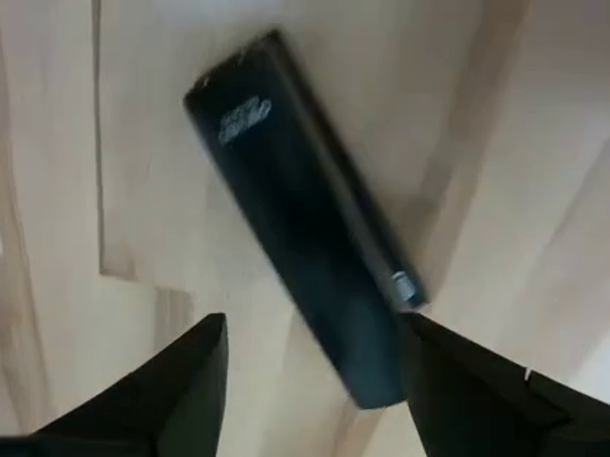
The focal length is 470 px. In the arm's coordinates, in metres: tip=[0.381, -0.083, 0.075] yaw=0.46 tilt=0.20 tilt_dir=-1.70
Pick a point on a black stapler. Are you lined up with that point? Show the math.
Black stapler: pixel (310, 218)
Where the gripper would land: (327, 261)
Gap right in the image ≈ -0.006 m
Gap up in the image ≈ 0.013 m
Image right, in the arm's axes = (cos(yaw), sin(yaw)) = (cos(0.46), sin(0.46)) = (0.896, 0.444)
Image up, in the arm's axes = (-sin(yaw), cos(yaw)) = (-0.444, 0.896)
Move = gap right * image right + gap up * image up = -0.006 * (0.896, 0.444) + 0.013 * (-0.444, 0.896) = (-0.011, 0.009) m
Target = tip + move = (0.381, -0.083) + (-0.011, 0.009) = (0.370, -0.074) m
Distance to move = sqrt((-0.011)^2 + 0.009^2) = 0.014 m
Lined up (within 0.02 m)? 0.014 < 0.02, so yes
